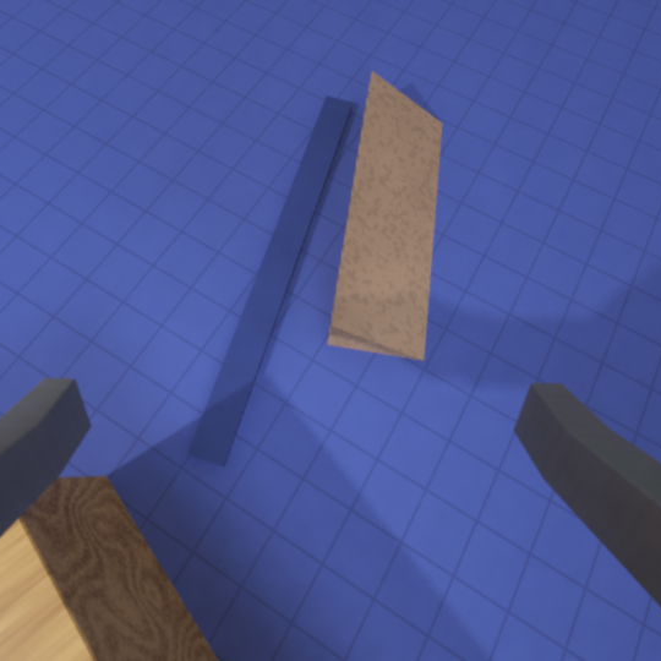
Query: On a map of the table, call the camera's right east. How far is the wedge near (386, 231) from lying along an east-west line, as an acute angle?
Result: about 81°
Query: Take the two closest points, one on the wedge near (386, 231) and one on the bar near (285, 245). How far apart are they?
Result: about 0.8 cm
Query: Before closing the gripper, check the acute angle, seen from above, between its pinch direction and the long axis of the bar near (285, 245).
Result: about 73°
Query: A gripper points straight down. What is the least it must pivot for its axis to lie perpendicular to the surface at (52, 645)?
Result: about 0°
